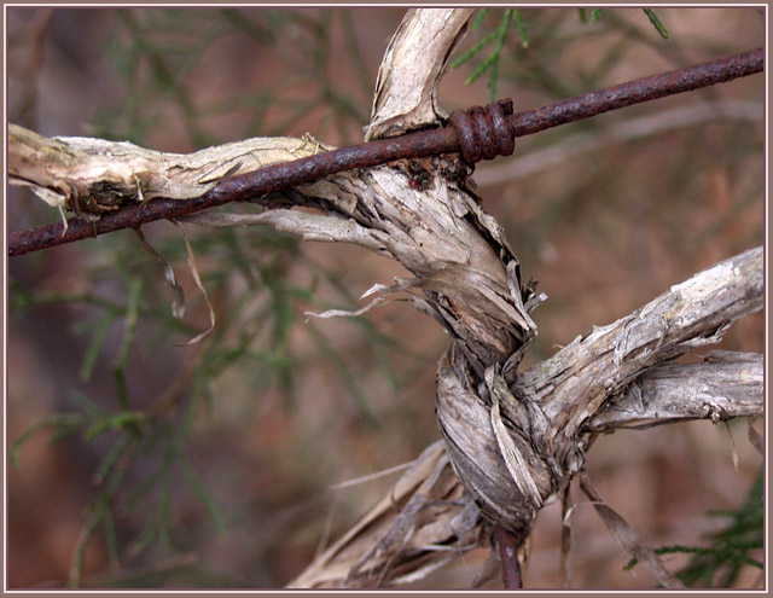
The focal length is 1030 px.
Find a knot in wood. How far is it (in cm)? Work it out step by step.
Location: (500, 443)
Opposite edges: (445, 354), (541, 506)
Apparent size = √((541 - 445)² + (506 - 354)²) = 180 px
Real size ≈ 2.4 cm
Depth = focal length · real size / apparent size = 1030 · 2.4 / 180 = 13.7 cm
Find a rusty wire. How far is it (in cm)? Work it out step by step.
Location: (389, 151)
Opposite edges: (9, 248), (763, 61)
Apparent size = √((763 - 9)² + (248 - 61)²) = 777 px
Real size ≈ 9.3 cm
Depth = focal length · real size / apparent size = 1030 · 9.3 / 777 = 12.3 cm
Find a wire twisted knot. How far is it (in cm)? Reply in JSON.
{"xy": [484, 131], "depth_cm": 12.4}
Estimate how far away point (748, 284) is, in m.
0.12
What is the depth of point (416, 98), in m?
0.13
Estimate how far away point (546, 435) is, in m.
0.13
